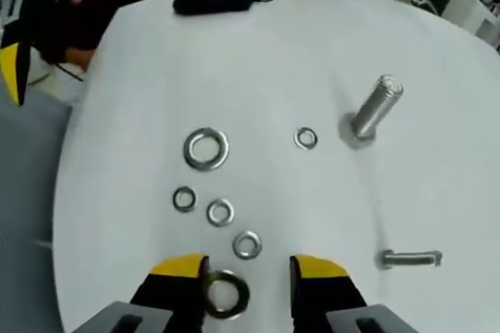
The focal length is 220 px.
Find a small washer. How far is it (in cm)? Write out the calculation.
Location: (246, 236)
Endpoints: (232, 245), (261, 245)
Size in the image = 261 - 232 = 29 px
Physical size ≈ 1.9 cm
Distance from the camera = focal length * physical size / size in the image = 220 * 1.9 / 29 = 14.4 cm
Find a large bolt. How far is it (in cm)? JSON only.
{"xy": [386, 92], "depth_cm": 11.3}
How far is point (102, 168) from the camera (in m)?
0.171
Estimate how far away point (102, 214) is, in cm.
15.5
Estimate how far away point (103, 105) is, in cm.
19.9
